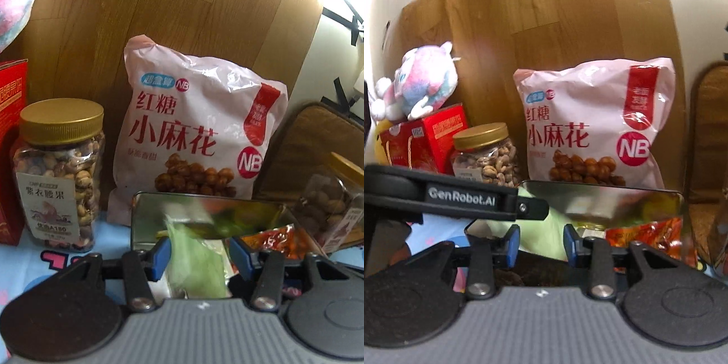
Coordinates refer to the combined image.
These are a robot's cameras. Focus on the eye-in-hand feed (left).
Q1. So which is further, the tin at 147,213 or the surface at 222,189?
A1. The surface at 222,189 is further.

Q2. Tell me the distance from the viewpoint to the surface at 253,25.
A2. Depth: 21.2 centimeters.

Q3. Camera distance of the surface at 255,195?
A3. It's roughly 38.5 centimeters from the lens.

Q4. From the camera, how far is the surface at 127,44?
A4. Depth: 19.1 centimeters.

